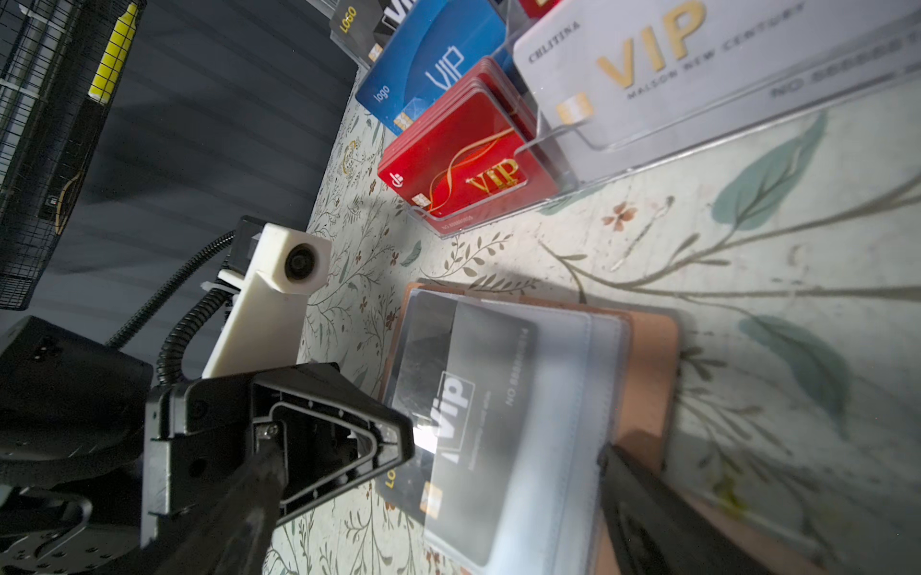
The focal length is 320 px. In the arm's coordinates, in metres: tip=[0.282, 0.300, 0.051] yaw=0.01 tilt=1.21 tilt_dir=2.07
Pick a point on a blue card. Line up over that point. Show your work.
Blue card: pixel (449, 32)
Going straight down, the gripper lands at: (513, 465)
Error right in the picture: about 0.030 m, ignoring height (the point only appears left of the landing spot because of the viewpoint)
Error up in the picture: about 0.147 m
Picture right, in the arm's axes = (cos(yaw), sin(yaw)) = (cos(0.01), sin(0.01)) = (1.000, 0.010)
Picture up, in the arm's axes = (-sin(yaw), cos(yaw)) = (-0.010, 1.000)
Move = error right * picture right + error up * picture up = 0.030 * (1.000, 0.010) + 0.147 * (-0.010, 1.000) = (0.029, 0.147) m
Target = tip + move = (0.282, 0.300) + (0.029, 0.147) = (0.311, 0.447) m
Length of the move = sqrt(0.029^2 + 0.147^2) = 0.150 m
Lined up already (within 0.02 m)? 0.150 >= 0.02, so no
